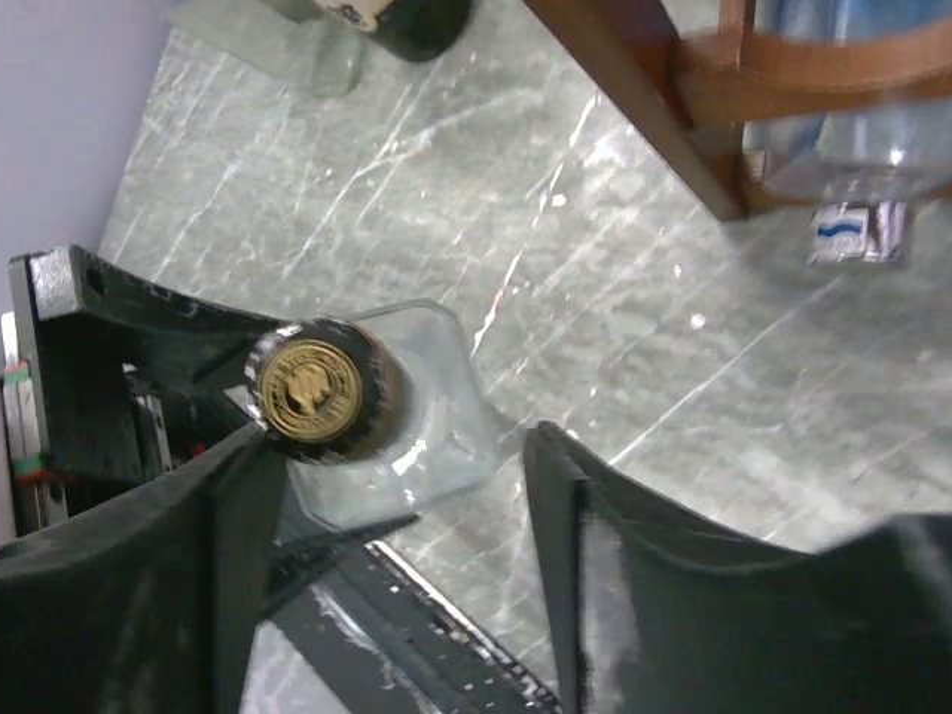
Prompt: Suppose wrapping paper unrolled sideways across the frame reached the bottle at (859, 159) first and the black-and-gold cap at (325, 378) second. Which edge, left or right, did it start at?
Response: right

Prompt: Would the black-and-gold cap at (325, 378) survive a crop that discards the right half of the image?
Response: yes

Prompt: Advising a photographer using on-camera flash on two matching objects: which risks being overexposed, the black-and-gold cap at (325, 378) or the bottle at (859, 159)?
Response: the black-and-gold cap

Prompt: If you slide a sheet of paper down over the printed photo from its top edge, which of the black-and-gold cap at (325, 378) or the bottle at (859, 159) gets hidden first?
Response: the bottle

